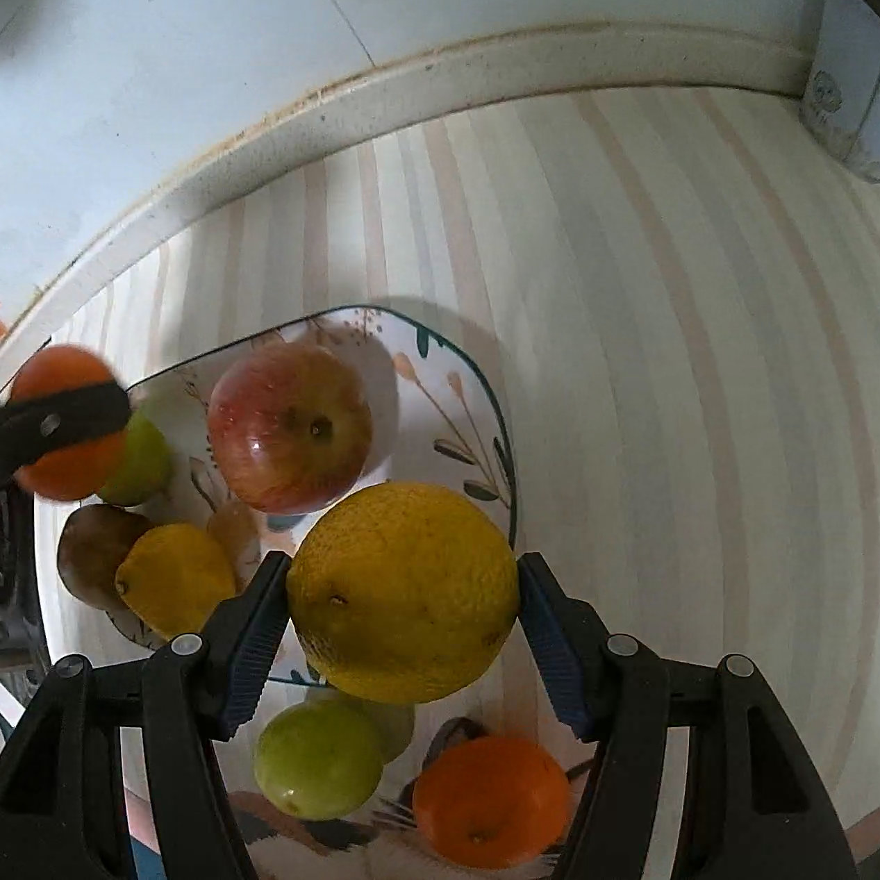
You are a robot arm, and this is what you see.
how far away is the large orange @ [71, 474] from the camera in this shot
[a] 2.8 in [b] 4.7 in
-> b
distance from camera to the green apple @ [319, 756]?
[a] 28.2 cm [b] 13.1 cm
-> b
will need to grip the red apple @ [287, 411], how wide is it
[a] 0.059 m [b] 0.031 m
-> a
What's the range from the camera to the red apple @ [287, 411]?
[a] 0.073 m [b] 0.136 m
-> b
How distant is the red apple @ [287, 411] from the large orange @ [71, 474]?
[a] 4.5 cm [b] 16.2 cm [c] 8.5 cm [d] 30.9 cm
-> c
